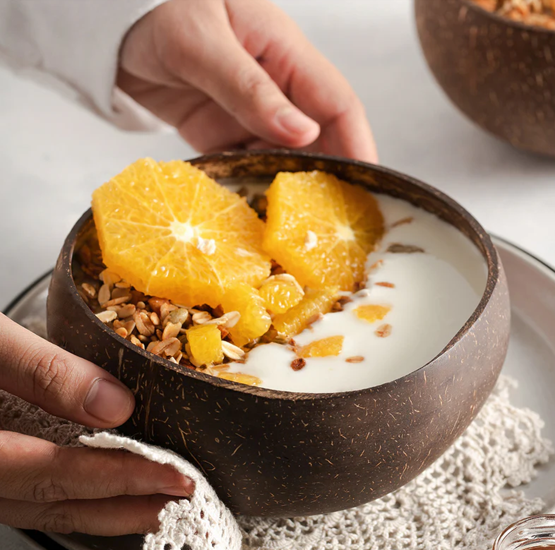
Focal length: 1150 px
The brown coconut shell bowl at (300,424) lies at a distance from point (69,321) of about 8.1 centimeters.
Point (132,196) lies at a distance from point (167,179) of about 1.5 centimeters.
The brown coconut shell bowl at (300,424) has a depth from the camera of 32.7 centimeters.
